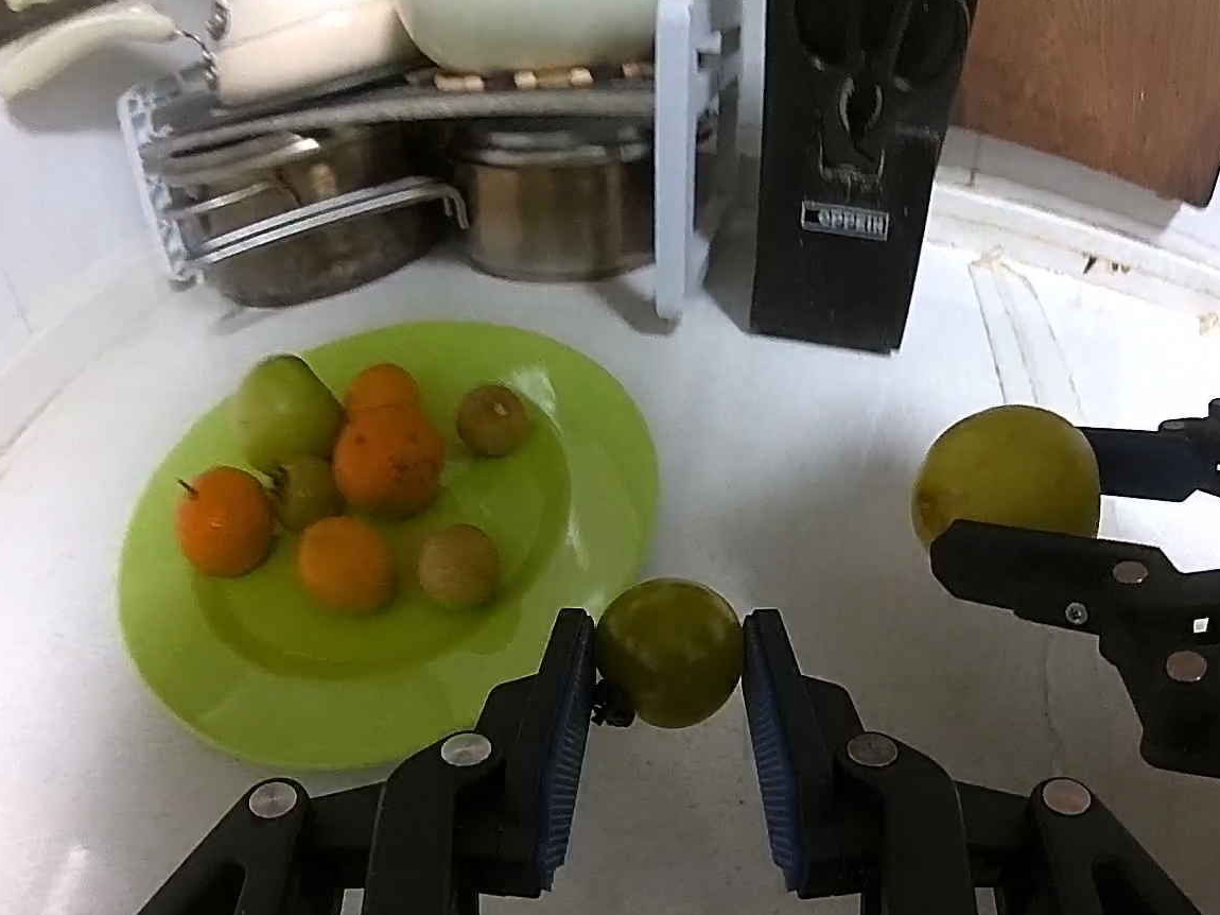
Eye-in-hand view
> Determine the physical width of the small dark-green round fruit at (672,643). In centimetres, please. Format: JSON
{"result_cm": 2.5}
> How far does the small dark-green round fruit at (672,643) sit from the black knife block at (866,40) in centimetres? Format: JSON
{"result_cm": 24.1}
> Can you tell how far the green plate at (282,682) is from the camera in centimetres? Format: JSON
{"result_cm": 17.4}
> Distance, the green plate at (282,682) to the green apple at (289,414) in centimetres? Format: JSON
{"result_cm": 10.5}
